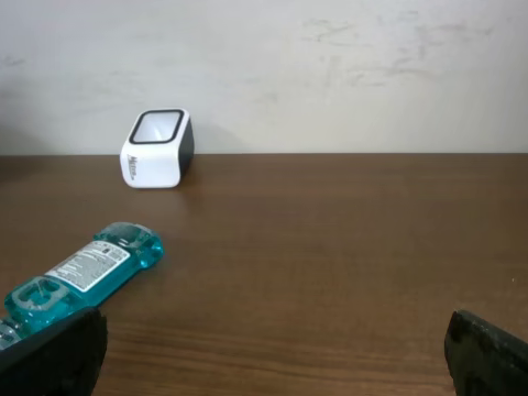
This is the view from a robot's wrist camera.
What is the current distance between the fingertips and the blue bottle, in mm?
283 millimeters

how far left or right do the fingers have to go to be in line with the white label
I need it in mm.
174 millimeters to the left

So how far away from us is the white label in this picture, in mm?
335 millimeters

